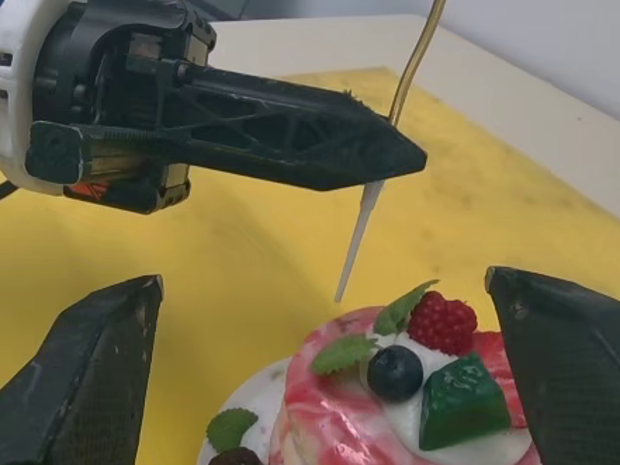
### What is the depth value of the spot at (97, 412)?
~6.9 centimetres

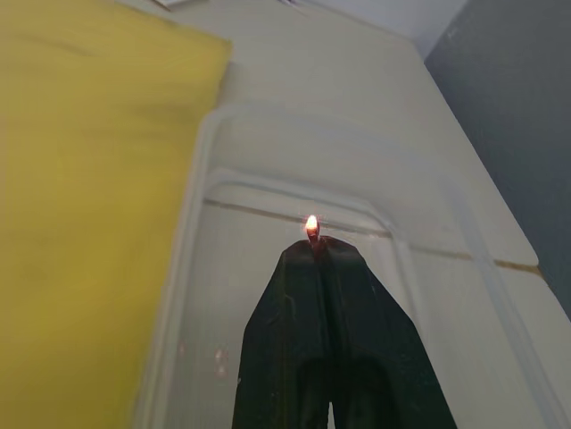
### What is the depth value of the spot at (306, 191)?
~20.6 centimetres

